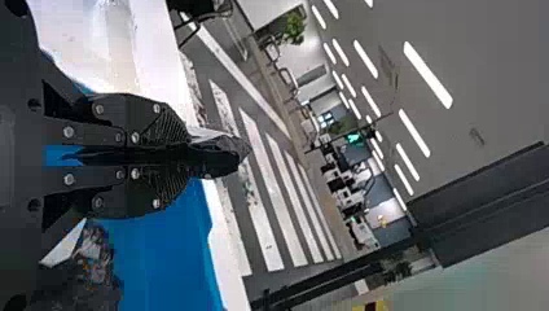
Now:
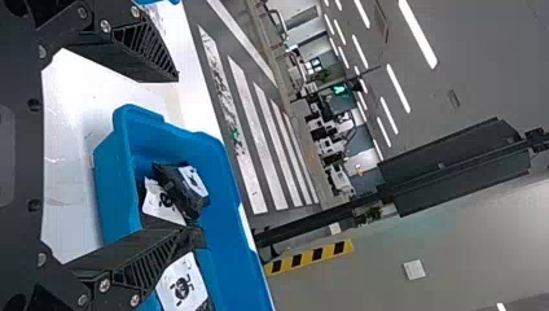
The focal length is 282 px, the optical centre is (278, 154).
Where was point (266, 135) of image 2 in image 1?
[280, 186]
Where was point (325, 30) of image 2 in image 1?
[334, 85]
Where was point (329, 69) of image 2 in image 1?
[341, 121]
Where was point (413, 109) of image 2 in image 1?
[433, 152]
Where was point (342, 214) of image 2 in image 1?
[369, 268]
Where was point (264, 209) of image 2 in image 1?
[280, 265]
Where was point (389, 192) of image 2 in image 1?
[426, 235]
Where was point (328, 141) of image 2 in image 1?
[346, 192]
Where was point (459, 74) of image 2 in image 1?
[478, 111]
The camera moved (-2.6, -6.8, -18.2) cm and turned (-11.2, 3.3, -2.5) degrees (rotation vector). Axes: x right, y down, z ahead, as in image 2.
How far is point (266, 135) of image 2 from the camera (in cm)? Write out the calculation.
In image 1: (280, 186)
Lens distortion: small
With the camera's turn undone = (280, 186) rotated by (11.2, -3.3, 2.5) degrees = (264, 130)
Disparity in y = 130 - 135 = -5 px, too small to triangulate
Depth ~ 425.6 cm
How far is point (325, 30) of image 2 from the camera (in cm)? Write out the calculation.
In image 1: (334, 85)
Lens distortion: small
With the camera's turn undone = (334, 85) rotated by (11.2, -3.3, 2.5) degrees = (325, 26)
Disparity in y = 26 - 30 = -4 px, too small to triangulate
Depth ~ 766.3 cm
